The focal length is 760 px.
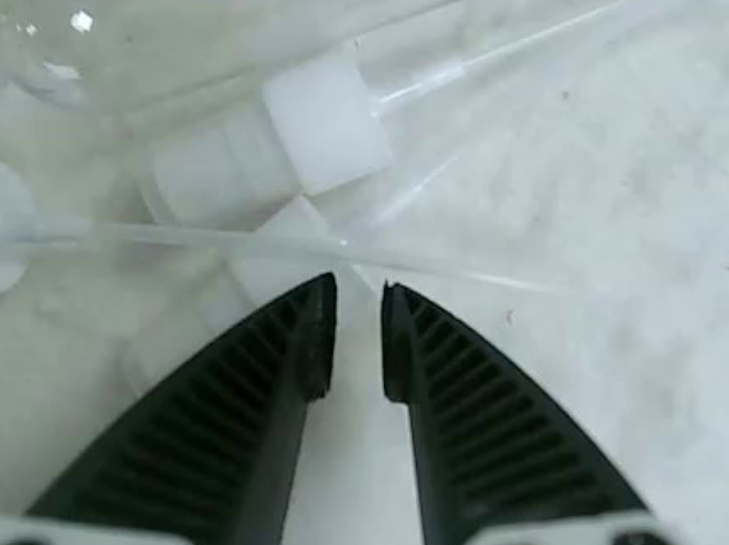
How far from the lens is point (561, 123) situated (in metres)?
0.14

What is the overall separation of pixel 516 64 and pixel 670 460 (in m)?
0.08

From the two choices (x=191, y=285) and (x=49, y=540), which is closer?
(x=49, y=540)

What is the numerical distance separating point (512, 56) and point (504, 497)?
8.8cm

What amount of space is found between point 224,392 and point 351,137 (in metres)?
0.05

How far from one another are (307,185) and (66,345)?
5.8 centimetres

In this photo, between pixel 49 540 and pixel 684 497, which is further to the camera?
pixel 684 497

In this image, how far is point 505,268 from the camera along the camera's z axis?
14.3 centimetres

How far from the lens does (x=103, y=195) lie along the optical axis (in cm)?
15.0

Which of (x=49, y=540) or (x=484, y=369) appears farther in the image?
(x=484, y=369)

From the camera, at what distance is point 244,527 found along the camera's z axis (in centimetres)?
8.9

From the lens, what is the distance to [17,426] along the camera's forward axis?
15.1 centimetres

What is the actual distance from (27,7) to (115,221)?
0.04m

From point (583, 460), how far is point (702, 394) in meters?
0.06

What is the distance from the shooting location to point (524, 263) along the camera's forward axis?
0.14m

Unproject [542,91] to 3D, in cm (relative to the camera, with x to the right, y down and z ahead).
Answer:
(3.4, -3.5, 14.3)

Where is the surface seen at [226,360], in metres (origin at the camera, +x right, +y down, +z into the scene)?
(-0.021, 0.013, 0.117)

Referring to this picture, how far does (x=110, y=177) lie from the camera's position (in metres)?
0.15

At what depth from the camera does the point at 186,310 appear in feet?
0.46

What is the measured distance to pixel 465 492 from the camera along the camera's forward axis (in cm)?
9.0

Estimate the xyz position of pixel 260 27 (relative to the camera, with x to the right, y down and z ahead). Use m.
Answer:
(-0.021, -0.048, 0.147)
